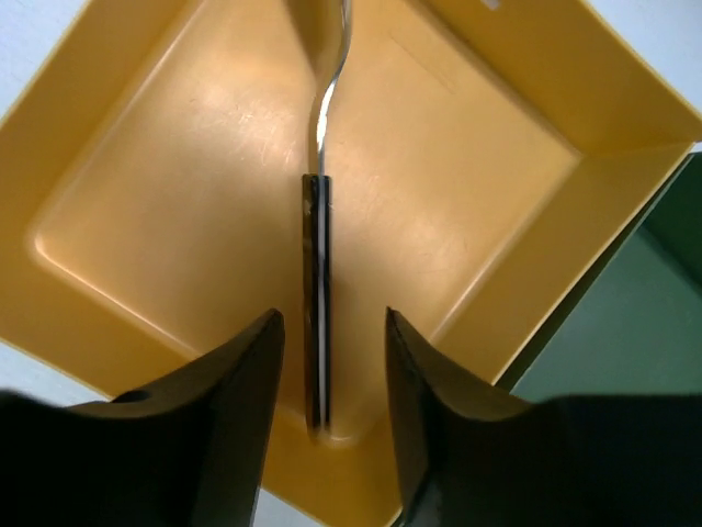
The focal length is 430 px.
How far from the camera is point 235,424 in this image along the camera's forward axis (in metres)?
0.085

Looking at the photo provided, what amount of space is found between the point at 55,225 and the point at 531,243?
0.692 feet

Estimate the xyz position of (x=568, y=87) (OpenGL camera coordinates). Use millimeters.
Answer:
(90, 76, -176)

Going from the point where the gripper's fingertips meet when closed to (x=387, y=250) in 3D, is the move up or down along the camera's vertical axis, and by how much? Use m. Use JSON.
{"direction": "up", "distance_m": 0.026}

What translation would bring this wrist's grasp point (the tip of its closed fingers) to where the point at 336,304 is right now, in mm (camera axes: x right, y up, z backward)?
(-1, 0, -53)

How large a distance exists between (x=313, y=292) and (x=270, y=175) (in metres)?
0.055

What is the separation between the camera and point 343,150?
0.192 m

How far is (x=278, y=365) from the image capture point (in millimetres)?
135

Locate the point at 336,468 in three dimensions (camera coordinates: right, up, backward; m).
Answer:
(-0.007, -0.090, -0.193)

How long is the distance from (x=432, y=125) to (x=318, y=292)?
0.093m

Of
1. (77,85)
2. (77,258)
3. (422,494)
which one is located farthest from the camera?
(77,258)

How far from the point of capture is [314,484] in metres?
0.171

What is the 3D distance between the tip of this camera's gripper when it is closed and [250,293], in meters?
0.061

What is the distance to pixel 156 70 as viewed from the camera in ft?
0.570

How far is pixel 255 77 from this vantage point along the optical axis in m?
0.181

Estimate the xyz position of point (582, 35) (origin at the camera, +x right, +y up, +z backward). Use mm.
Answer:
(81, 82, -149)

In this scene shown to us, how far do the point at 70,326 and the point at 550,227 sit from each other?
204 millimetres

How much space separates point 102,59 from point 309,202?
0.297 ft

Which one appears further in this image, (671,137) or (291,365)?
(291,365)

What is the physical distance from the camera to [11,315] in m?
0.141

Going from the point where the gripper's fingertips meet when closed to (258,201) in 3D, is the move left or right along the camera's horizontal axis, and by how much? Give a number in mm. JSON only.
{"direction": "left", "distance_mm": 35}

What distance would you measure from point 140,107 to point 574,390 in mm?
257

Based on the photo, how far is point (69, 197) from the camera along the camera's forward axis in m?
0.177

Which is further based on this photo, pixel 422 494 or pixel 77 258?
pixel 77 258

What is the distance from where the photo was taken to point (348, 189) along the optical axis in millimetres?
195

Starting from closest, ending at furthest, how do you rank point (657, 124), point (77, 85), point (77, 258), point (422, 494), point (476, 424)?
point (476, 424) → point (422, 494) → point (77, 85) → point (657, 124) → point (77, 258)
